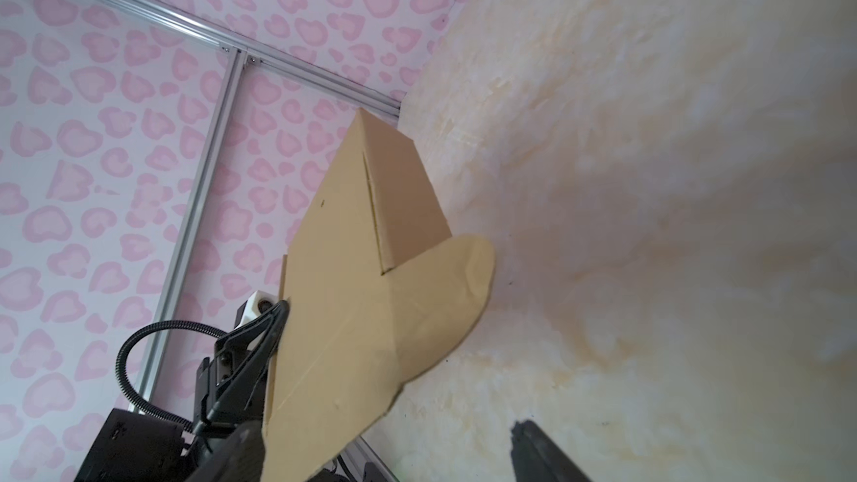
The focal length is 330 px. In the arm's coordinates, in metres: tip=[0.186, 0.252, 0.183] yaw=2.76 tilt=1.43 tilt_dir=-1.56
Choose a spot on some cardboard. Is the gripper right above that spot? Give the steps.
Cardboard: pixel (388, 285)
Where the gripper would land: (756, 471)
Error right in the picture ≈ -0.004 m
Error up in the picture ≈ 0.053 m
Picture right, in the arm's axes = (cos(yaw), sin(yaw)) = (cos(2.76), sin(2.76)) = (-0.928, 0.372)
Picture up, in the arm's axes = (-sin(yaw), cos(yaw)) = (-0.372, -0.928)
Move = error right × picture right + error up × picture up = -0.004 × (-0.928, 0.372) + 0.053 × (-0.372, -0.928) = (-0.016, -0.051) m
Goal = tip + move = (0.186, 0.252) + (-0.016, -0.051) = (0.170, 0.201) m
Length of the move = √((-0.016)² + (-0.051)²) = 0.053 m
Lined up (within 0.02 m)? 0.053 ≥ 0.02, so no
